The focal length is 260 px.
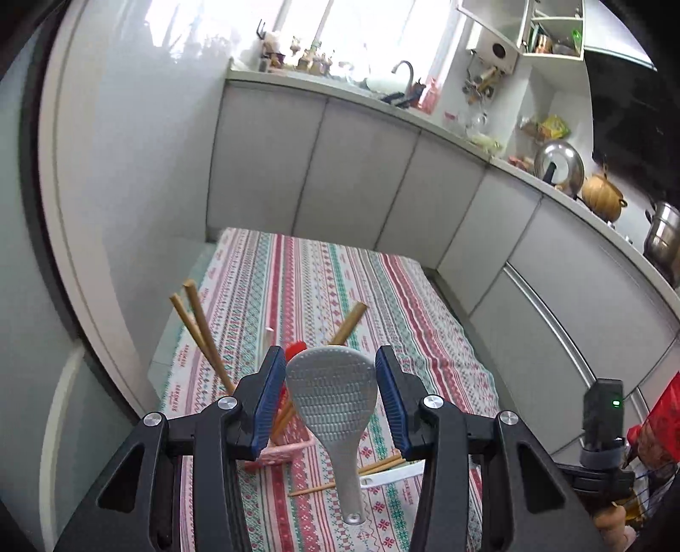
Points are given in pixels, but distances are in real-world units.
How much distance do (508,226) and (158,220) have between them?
49.51 inches

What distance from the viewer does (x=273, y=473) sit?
25.8 cm

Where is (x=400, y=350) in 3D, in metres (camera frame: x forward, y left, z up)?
(0.501, -0.137, -0.127)

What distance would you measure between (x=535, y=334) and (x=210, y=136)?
4.621 feet

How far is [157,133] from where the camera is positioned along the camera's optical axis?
417 millimetres

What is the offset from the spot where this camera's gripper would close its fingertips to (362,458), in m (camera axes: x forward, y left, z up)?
(0.176, -0.042, -0.205)

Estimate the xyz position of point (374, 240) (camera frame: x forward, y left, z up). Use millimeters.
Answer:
(1237, -204, 222)

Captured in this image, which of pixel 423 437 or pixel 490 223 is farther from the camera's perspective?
pixel 490 223

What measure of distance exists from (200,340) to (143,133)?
1.563 ft

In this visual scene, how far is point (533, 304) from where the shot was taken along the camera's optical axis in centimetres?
75.3

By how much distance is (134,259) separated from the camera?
0.476 m

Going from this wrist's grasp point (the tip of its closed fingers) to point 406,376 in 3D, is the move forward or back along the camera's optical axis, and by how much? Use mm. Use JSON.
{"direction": "back", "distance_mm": 36}

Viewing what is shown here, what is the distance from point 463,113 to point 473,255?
1036 mm

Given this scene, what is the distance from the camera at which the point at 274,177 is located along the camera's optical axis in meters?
0.987

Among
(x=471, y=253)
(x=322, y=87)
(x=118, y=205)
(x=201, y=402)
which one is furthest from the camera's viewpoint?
(x=471, y=253)

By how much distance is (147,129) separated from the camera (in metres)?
0.369

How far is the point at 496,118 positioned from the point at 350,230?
1.308 metres

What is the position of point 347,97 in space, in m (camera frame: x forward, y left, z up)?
(0.797, -0.055, 0.714)

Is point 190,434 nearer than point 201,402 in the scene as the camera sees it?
Yes

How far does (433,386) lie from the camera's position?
0.441 metres

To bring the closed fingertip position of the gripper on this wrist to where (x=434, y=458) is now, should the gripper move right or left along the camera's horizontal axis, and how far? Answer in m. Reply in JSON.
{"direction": "right", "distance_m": 0.028}

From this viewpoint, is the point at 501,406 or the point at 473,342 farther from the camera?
the point at 473,342

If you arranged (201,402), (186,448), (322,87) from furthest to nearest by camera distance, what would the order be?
(322,87), (201,402), (186,448)

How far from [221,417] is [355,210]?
1130mm

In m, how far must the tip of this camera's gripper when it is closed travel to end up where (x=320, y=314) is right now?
0.391

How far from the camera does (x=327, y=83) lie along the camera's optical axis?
1.191 m

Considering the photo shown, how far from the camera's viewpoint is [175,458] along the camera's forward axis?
2.41 inches
